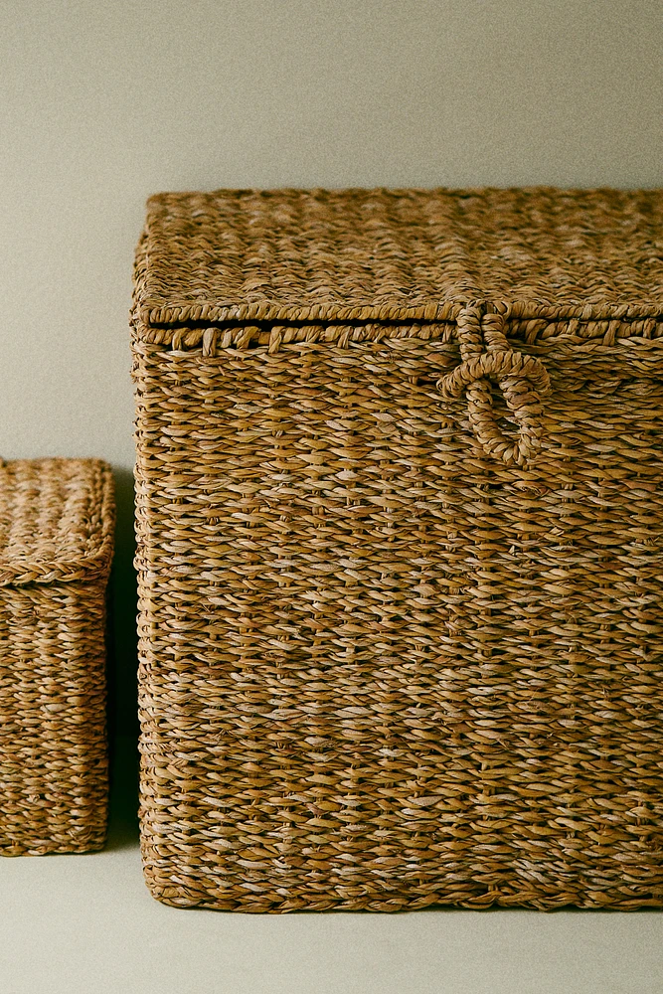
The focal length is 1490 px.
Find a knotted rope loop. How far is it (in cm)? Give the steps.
Pixel: (509, 378)
Edge pixels: (473, 304), (523, 465)
Apparent span = √((523 - 473)² + (465 - 304)²) = 169 px
Actual span ≈ 10.0 cm
Depth = focal length × actual span / apparent span = 1490 × 10.0 / 169 = 88.2 cm
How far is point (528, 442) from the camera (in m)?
0.89
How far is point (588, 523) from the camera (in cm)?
91.4
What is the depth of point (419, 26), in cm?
108.3
